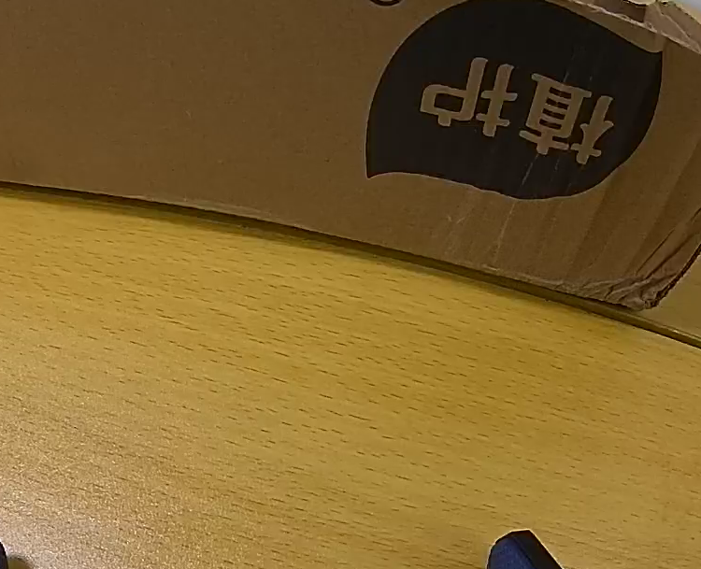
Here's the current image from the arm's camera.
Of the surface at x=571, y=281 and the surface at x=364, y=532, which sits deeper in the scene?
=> The surface at x=571, y=281.
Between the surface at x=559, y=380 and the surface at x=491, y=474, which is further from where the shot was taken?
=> The surface at x=559, y=380.
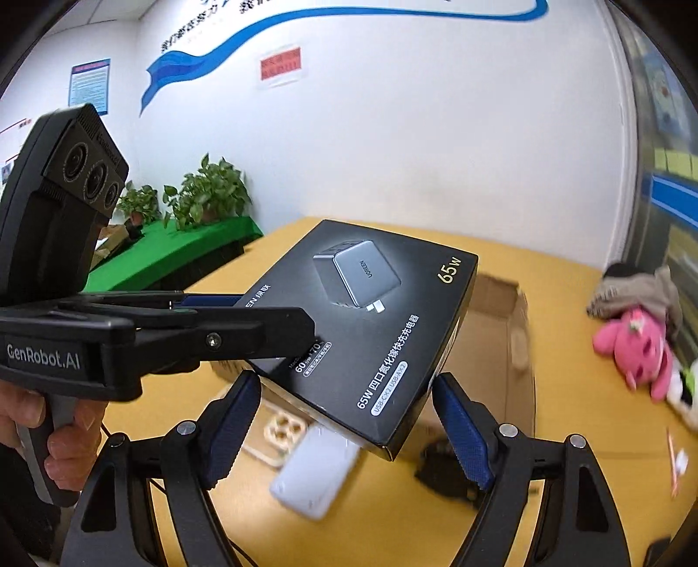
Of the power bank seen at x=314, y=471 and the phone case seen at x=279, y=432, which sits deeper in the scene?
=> The phone case.
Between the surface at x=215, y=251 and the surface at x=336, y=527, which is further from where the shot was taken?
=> The surface at x=215, y=251.
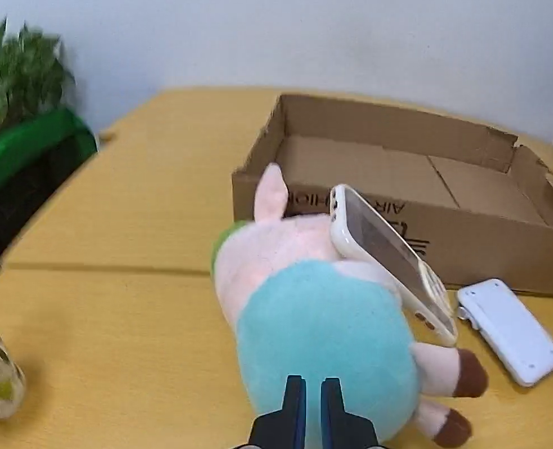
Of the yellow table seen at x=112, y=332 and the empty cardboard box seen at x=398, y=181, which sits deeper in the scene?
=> The empty cardboard box.
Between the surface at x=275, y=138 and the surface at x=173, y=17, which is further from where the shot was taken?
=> The surface at x=173, y=17.
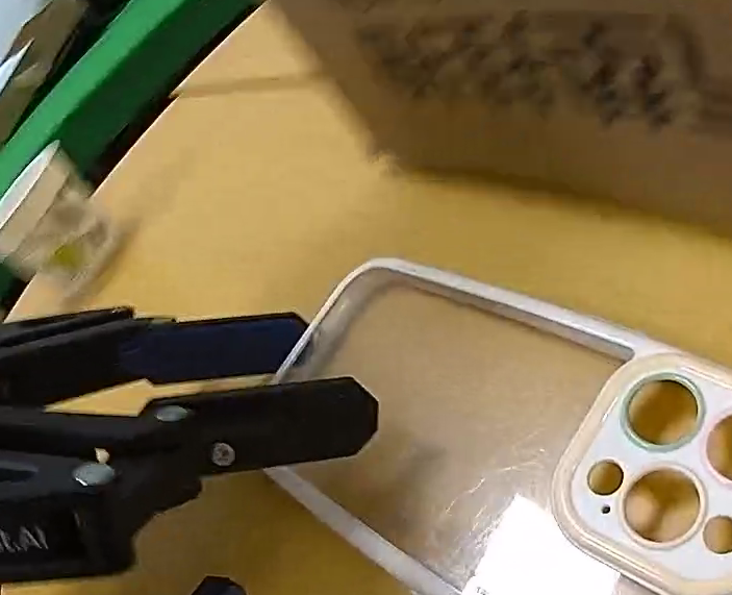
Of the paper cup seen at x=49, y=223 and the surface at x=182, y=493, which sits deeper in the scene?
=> The paper cup seen at x=49, y=223.
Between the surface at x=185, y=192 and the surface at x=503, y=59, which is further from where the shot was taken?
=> The surface at x=185, y=192.
